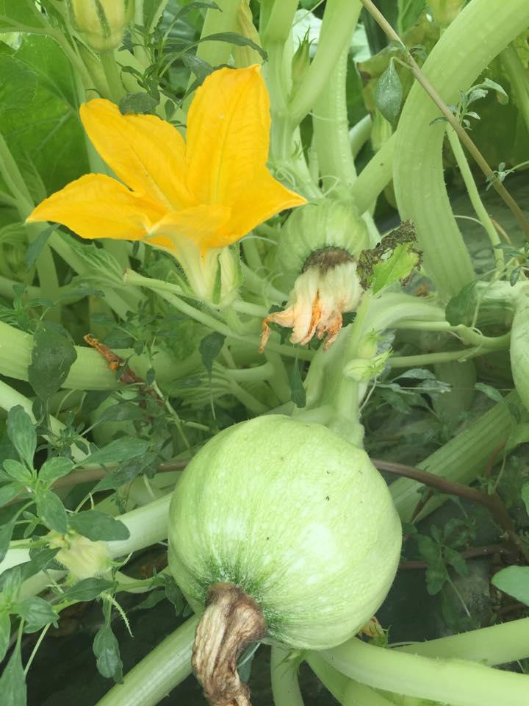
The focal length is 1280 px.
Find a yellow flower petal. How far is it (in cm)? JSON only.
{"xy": [102, 211], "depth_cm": 65.2}
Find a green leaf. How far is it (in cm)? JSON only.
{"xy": [50, 359], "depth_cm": 75.1}
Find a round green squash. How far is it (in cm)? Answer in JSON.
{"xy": [287, 529], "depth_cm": 64.2}
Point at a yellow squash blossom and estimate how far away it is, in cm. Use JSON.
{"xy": [181, 179], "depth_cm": 67.3}
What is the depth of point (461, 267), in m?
0.859
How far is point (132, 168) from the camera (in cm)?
66.8
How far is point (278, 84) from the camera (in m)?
0.869
